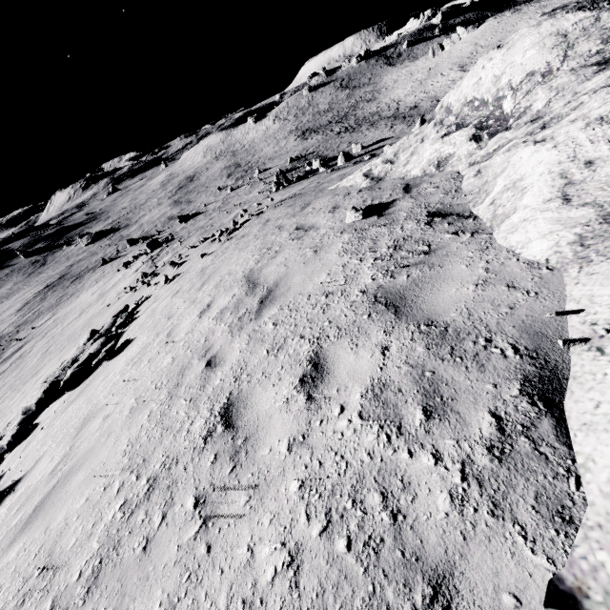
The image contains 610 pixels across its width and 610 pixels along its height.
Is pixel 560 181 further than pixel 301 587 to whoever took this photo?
Yes

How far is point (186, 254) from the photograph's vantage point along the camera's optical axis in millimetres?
19141

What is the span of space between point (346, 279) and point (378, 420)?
2.37 m

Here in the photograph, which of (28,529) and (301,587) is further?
(28,529)

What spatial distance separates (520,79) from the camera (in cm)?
587

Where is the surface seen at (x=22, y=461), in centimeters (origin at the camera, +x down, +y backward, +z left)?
(315, -613, 568)

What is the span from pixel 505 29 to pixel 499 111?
242 feet

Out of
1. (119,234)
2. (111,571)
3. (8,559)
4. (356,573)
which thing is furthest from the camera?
(119,234)

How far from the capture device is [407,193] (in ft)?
20.8

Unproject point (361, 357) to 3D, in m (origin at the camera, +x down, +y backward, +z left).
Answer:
(0.51, -2.94, -0.55)

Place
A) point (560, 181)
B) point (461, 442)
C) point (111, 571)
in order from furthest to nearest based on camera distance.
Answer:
1. point (560, 181)
2. point (111, 571)
3. point (461, 442)

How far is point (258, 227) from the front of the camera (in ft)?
36.7

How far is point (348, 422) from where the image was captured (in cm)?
244

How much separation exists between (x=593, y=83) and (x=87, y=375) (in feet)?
41.8

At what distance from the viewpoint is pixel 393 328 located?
304 centimetres

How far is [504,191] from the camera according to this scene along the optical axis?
12.7ft

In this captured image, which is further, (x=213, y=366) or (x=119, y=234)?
(x=119, y=234)

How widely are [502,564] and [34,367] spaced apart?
2692cm

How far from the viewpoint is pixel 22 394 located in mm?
16531

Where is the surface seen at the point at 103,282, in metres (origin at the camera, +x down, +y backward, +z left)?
(-2.60, -35.47, 23.44)

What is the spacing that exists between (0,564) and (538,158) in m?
7.87

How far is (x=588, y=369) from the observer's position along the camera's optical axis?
73.2 inches

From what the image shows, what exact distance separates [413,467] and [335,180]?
1336 centimetres
